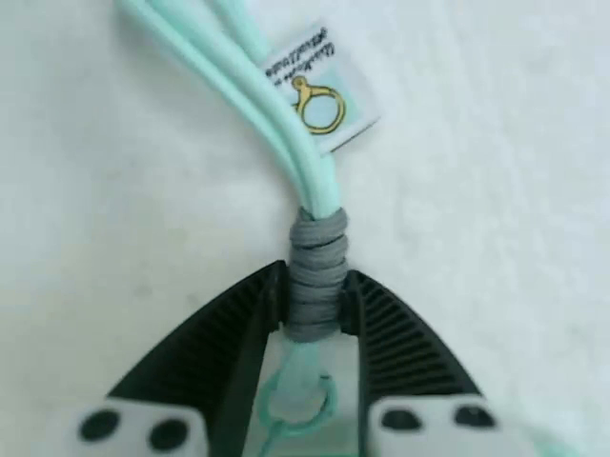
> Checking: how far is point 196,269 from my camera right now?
5.4 inches.
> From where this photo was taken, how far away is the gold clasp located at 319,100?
5.1 inches.
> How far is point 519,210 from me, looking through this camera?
5.3 inches.
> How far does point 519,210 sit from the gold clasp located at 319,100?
2.8 inches.
